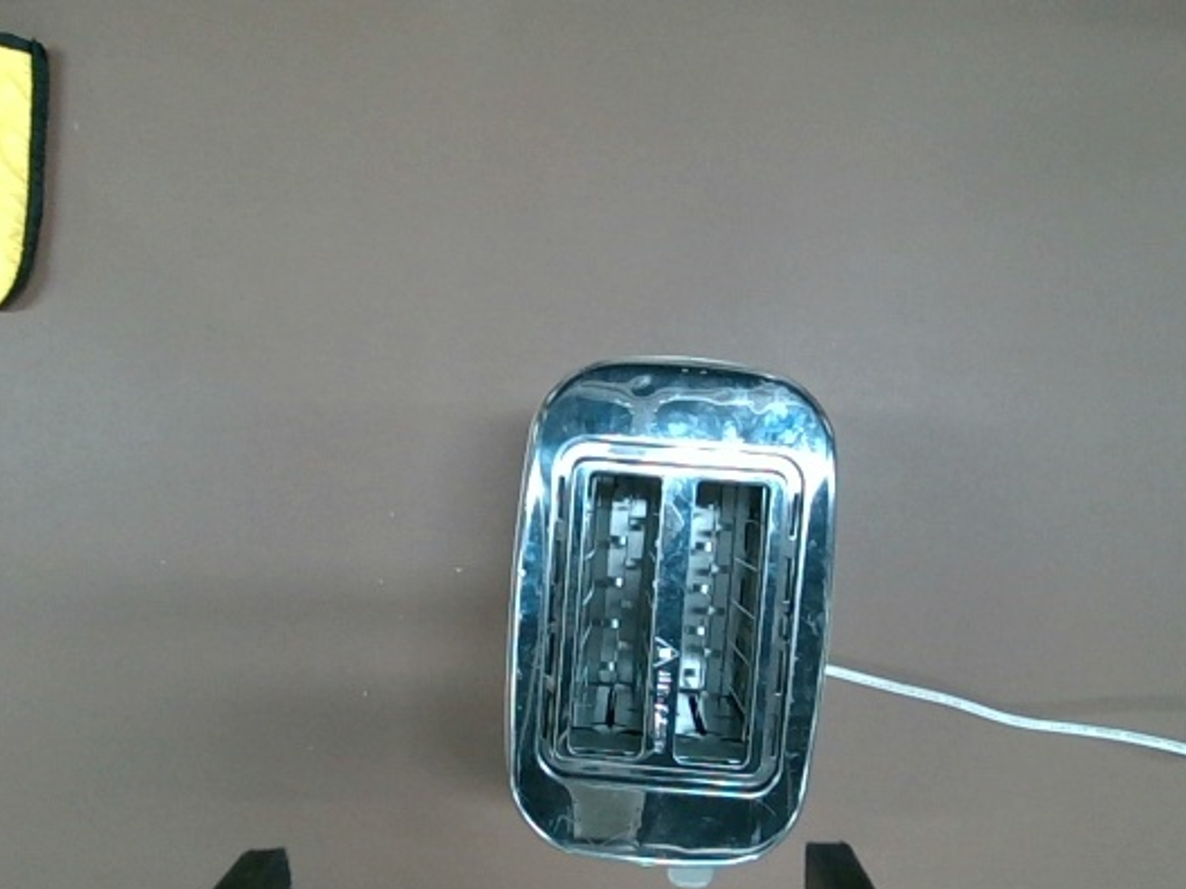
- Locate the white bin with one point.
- This photo doesn't show any white bin.
